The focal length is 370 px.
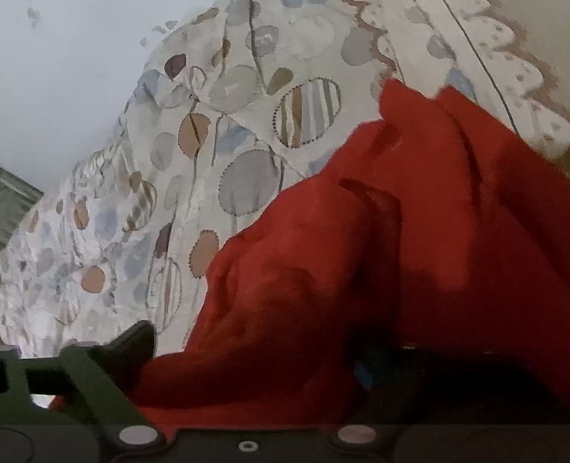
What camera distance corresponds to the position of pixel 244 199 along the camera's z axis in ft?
1.158

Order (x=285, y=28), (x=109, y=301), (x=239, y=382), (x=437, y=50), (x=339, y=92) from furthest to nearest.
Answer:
(x=109, y=301) → (x=285, y=28) → (x=339, y=92) → (x=437, y=50) → (x=239, y=382)

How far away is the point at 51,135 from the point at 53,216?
3.476 feet

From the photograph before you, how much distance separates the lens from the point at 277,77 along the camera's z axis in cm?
39.8

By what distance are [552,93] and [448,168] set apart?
0.117 meters

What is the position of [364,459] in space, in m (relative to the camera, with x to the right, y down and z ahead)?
(0.013, 0.036, 0.050)

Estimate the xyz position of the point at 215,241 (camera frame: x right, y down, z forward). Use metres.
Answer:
(-0.066, 0.010, 0.352)

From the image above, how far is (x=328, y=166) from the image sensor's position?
26.9cm

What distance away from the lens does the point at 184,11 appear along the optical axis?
3.757 feet

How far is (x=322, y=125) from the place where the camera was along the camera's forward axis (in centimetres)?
32.9

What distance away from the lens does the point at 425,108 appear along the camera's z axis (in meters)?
0.164

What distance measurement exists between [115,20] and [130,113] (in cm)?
90.3

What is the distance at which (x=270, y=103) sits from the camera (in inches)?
15.26

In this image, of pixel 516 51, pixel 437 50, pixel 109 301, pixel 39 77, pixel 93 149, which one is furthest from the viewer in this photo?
pixel 93 149

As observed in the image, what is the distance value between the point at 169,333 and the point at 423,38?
0.365 m

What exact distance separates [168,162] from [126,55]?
1.068 metres

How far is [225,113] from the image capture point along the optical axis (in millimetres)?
426

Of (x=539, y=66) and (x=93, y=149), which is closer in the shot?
(x=539, y=66)

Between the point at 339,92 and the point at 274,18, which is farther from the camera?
the point at 274,18

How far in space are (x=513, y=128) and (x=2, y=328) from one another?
1135mm

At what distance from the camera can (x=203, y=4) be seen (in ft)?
3.713

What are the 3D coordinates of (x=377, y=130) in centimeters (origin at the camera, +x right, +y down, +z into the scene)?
(6.0, -6.5, 22.9)

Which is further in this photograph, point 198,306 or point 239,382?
point 198,306
